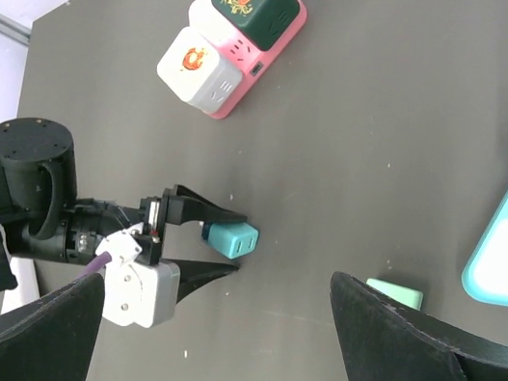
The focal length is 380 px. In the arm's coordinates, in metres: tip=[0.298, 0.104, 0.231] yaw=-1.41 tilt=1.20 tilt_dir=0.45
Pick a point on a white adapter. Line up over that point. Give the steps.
White adapter: at (193, 68)
Going straight down, the gripper lands at: (371, 300)
Offset right in the image: about -0.121 m
Offset up in the image: about 0.218 m
Image right, in the arm's axes = (cos(yaw), sin(yaw)) = (cos(-1.41), sin(-1.41)) = (0.160, -0.987)
Image up, in the arm's axes = (-sin(yaw), cos(yaw)) = (0.987, 0.160)
Move = offset right * image right + offset up * image up = -0.121 * (0.160, -0.987) + 0.218 * (0.987, 0.160) = (0.196, 0.154) m
Goal = tip + move = (0.298, 0.104) + (0.196, 0.154) = (0.494, 0.258) m
Distance to move = sqrt(0.196^2 + 0.154^2) = 0.249 m
Lined up already (within 0.02 m)? 0.249 >= 0.02, so no
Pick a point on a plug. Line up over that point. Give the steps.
Plug: at (233, 239)
Going straight down, the gripper lands at: (371, 300)
Offset right in the image: about -0.114 m
Offset up in the image: about 0.059 m
Image right, in the arm's axes = (cos(yaw), sin(yaw)) = (cos(-1.41), sin(-1.41)) = (0.160, -0.987)
Image up, in the arm's axes = (-sin(yaw), cos(yaw)) = (0.987, 0.160)
Move = offset right * image right + offset up * image up = -0.114 * (0.160, -0.987) + 0.059 * (0.987, 0.160) = (0.040, 0.122) m
Goal = tip + move = (0.298, 0.104) + (0.040, 0.122) = (0.338, 0.226) m
Distance to move = sqrt(0.040^2 + 0.122^2) = 0.128 m
Lined up already (within 0.02 m)? 0.128 >= 0.02, so no
